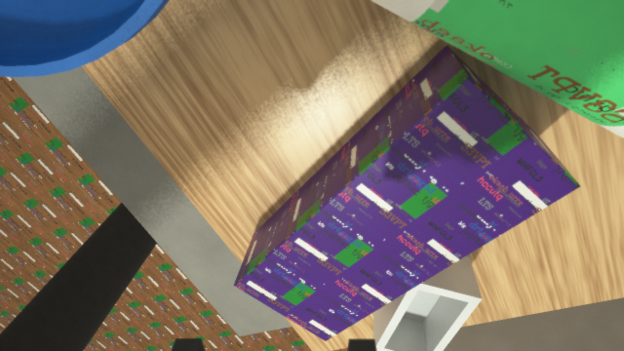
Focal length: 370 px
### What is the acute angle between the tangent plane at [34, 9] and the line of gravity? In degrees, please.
51 degrees.

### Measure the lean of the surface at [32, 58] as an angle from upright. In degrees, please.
9 degrees.

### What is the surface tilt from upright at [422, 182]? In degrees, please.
90 degrees.

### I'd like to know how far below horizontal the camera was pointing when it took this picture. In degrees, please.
56 degrees.

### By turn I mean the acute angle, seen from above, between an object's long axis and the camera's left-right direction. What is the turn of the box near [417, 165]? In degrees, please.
51 degrees.

